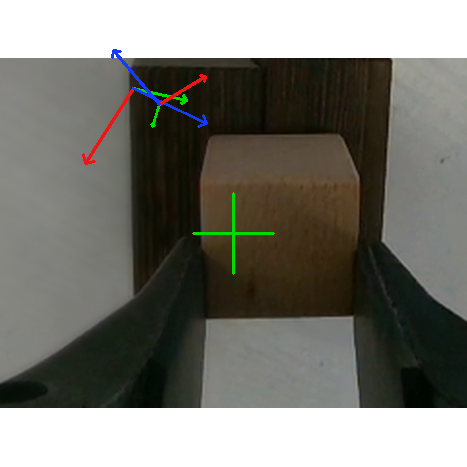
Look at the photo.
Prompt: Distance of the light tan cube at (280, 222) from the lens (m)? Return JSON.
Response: {"answer_m": 0.132}

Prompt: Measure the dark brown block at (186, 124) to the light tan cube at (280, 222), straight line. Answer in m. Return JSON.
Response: {"answer_m": 0.039}

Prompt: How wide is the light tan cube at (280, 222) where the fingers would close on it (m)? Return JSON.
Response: {"answer_m": 0.029}

